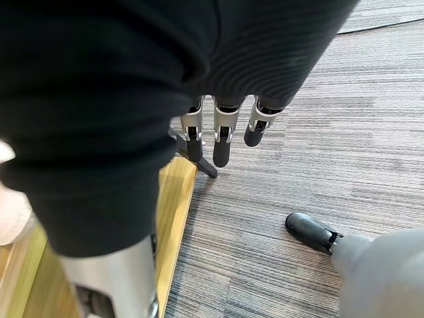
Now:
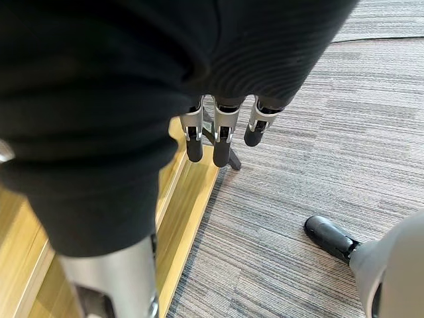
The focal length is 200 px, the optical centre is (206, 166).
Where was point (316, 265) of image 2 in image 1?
[302, 262]
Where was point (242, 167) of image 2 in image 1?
[219, 173]
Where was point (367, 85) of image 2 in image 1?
[325, 81]
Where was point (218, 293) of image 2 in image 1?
[211, 306]
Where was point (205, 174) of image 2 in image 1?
[181, 187]
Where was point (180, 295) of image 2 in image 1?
[172, 314]
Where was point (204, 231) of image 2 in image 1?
[189, 244]
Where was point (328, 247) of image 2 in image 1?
[310, 242]
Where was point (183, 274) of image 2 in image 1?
[173, 292]
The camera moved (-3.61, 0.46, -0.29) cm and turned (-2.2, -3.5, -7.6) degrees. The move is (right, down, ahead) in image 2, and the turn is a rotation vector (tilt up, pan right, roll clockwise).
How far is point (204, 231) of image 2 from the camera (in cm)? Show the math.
In image 1: (189, 244)
Lens distortion: small
Without the rotation = (189, 244) rotated by (2.2, 3.5, 7.6) degrees = (192, 233)
Disparity in x = 192 − 204 = -12 px
Pixels from centre = 192 − 206 = -14 px
Depth = (focal length × move right − pixels from centre × move ahead) ÷ disparity = (200 × (-3.61) − (-14) × (-0.29)) ÷ (-12) = (-722 − 4.06) ÷ (-12) = -726.06 ÷ (-12) = 60.5 cm
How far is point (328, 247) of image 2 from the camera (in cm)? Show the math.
In image 1: (310, 242)
Lens distortion: small
Without the rotation = (310, 242) rotated by (2.2, 3.5, 7.6) degrees = (313, 250)
Disparity in x = 313 − 328 = -15 px
Pixels from centre = 313 − 206 = 107 px
Depth = (focal length × move right − pixels from centre × move ahead) ÷ disparity = (200 × (-3.61) − 107 × (-0.29)) ÷ (-15) = (-722 − (-31.03)) ÷ (-15) = -690.97 ÷ (-15) = 46.1 cm
